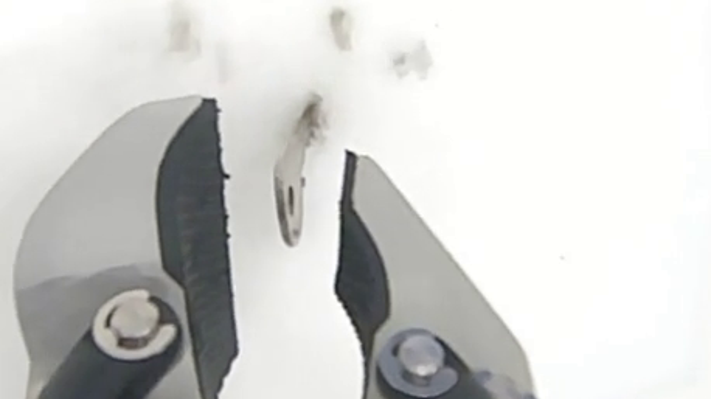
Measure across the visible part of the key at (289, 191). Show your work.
Physical size: about 2.8 cm
Edge pixels: (281, 238), (304, 108)
Size in pixels = sqrt((304 - 281)^2 + (238 - 108)^2) = 132 px
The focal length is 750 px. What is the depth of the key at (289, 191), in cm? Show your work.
Depth = focal length * physical size / size in pixels = 750 * 2.8 / 132 = 15.9 cm
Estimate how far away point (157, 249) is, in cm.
10.1
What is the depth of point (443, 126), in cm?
16.7
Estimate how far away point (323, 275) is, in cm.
16.8
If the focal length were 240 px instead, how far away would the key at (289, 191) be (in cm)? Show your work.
Depth = focal length * physical size / size in pixels = 240 * 2.8 / 132 = 5.1 cm
